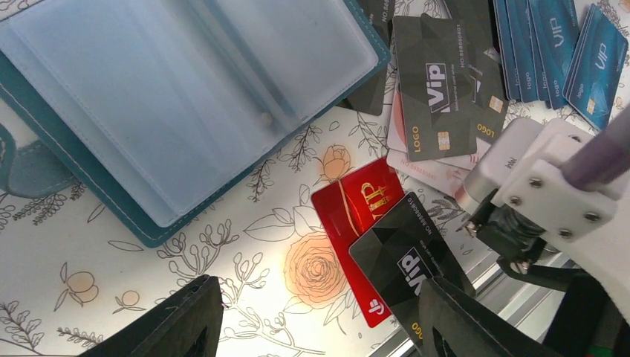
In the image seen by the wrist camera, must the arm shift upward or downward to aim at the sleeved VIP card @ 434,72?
Up.
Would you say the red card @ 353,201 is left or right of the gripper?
Right.
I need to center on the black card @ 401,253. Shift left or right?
Right.
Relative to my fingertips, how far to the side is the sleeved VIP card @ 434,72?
68mm right.
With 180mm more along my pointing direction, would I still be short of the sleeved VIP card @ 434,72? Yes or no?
No.
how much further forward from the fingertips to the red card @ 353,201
84mm.
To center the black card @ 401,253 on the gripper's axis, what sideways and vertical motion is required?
47mm right, 47mm down.
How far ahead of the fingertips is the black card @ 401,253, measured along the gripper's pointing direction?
80mm.
